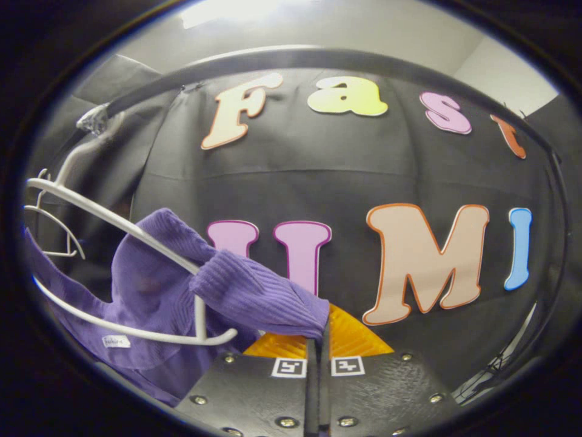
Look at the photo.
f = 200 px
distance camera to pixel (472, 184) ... 13.4 in.
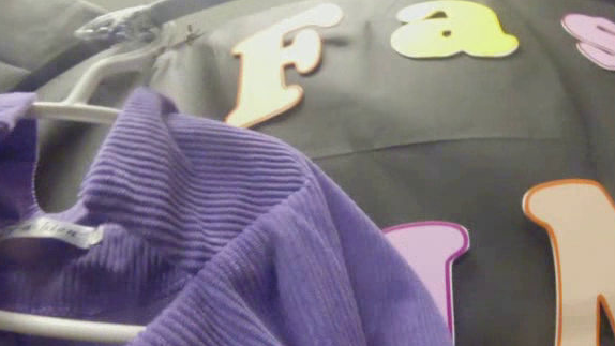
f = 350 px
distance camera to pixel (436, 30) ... 24.4 in.
